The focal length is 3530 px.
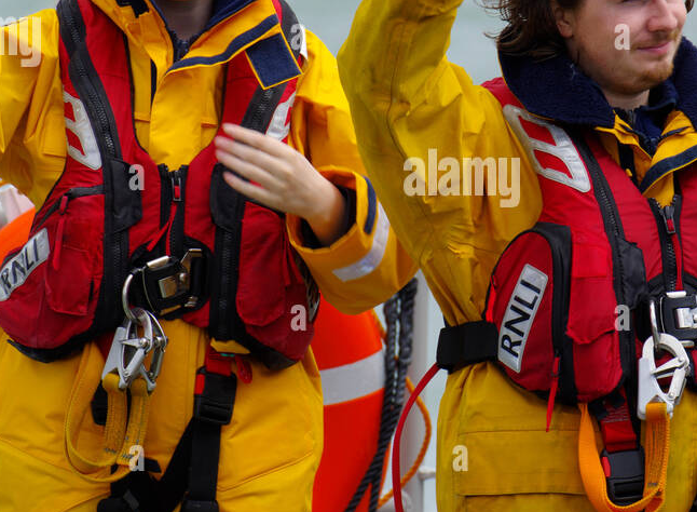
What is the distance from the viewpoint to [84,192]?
16.9 ft

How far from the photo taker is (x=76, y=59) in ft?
17.2

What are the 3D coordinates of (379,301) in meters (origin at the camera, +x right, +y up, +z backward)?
(0.05, -0.07, -5.26)

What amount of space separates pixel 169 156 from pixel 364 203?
0.32 meters

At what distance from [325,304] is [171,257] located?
1040 mm

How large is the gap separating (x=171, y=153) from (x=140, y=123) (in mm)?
75

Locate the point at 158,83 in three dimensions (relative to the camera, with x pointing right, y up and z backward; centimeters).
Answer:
(-28, 26, -526)

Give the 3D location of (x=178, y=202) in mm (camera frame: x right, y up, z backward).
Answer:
(-249, 78, -5190)

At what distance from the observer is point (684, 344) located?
15.8 ft

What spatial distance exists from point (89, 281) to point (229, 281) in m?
0.21

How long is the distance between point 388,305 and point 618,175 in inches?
54.8

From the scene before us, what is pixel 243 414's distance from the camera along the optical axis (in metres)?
5.26

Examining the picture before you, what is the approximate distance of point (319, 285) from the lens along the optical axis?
17.3 ft

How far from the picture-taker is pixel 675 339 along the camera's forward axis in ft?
15.7

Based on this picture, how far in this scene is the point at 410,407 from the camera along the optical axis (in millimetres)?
5611

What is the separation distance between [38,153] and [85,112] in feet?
0.39

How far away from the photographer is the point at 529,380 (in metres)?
4.88

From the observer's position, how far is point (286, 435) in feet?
17.4
